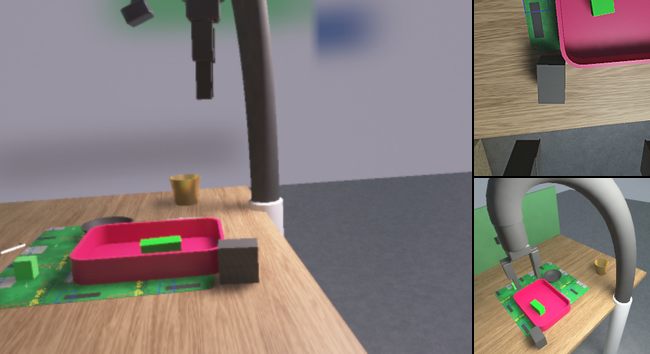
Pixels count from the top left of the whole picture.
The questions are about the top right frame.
**Question:** State the lateral offset of the block at <551, 80> with respect to the gripper tips. In millimetres, please. No need to be exact.
**Answer:** left 48 mm

**Question:** How far back from the lens is the block at <551, 80> in millimetres? No need to be exact.
**Answer:** 370 mm

